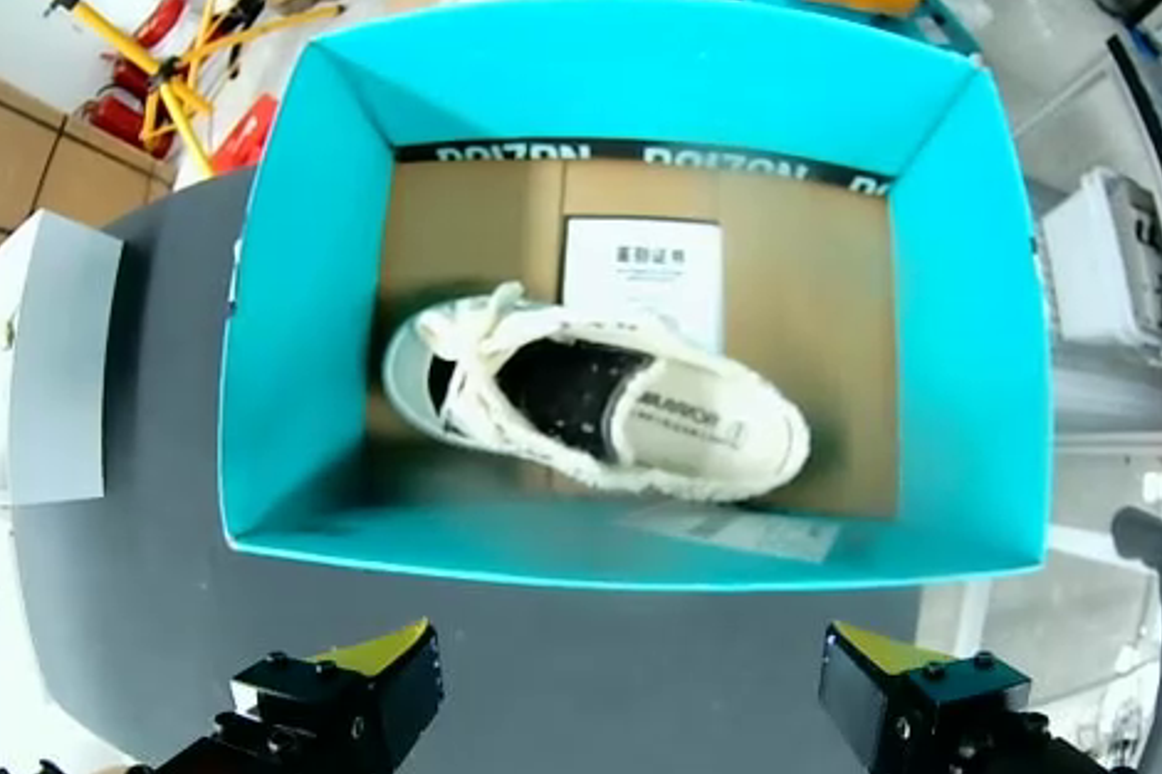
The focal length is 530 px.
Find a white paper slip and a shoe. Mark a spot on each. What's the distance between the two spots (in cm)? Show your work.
White paper slip: pixel (629, 265), depth ≈ 34.4 cm
Shoe: pixel (619, 406), depth ≈ 25.6 cm
Difference across the image ≈ 10.6 cm
Depth difference = 34.4 - 25.6 = 8.8 cm
Distance = √(difference across the image² + depth difference²) = √(10.6² + 8.8²) = 13.8 cm
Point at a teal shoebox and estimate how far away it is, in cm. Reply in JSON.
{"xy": [381, 92], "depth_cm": 25.0}
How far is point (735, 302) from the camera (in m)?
0.34
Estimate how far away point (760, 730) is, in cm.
35.2
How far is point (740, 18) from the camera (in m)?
0.20
